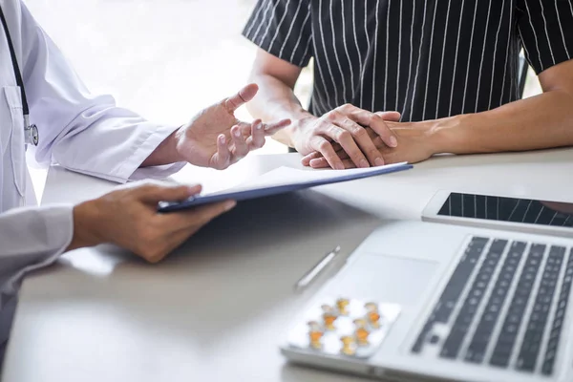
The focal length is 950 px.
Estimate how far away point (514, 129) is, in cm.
142.7
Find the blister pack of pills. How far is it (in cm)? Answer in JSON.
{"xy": [344, 327], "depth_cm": 82.2}
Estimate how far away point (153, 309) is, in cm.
90.3
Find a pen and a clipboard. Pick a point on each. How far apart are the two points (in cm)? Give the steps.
Pen: at (316, 269), depth ≈ 97.1 cm
Clipboard: at (282, 185), depth ≈ 101.4 cm
Difference across the image ≈ 9.3 cm
Depth difference = 101.4 - 97.1 = 4.3 cm
Distance = sqrt(difference across the image^2 + depth difference^2) = sqrt(9.3^2 + 4.3^2) = 10.2 cm
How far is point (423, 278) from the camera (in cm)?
91.8
